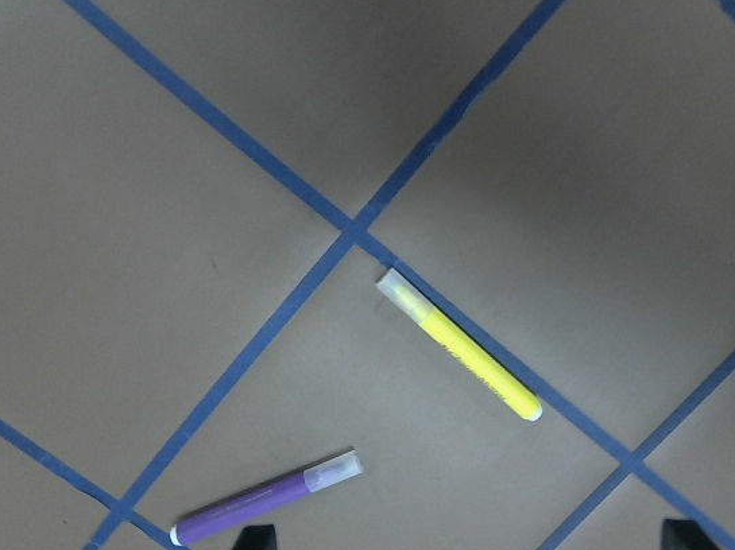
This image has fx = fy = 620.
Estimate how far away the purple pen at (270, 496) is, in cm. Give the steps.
True size ≈ 13.3 cm
Edge pixels: (170, 538), (358, 460)
Size in the image = √((358 - 170)² + (538 - 460)²) = 204 px
Distance = focal length · true size / size in the image = 620 · 13.3 / 204 = 40.4 cm
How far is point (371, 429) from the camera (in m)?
0.393
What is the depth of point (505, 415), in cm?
39.6
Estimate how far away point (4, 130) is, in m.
0.333
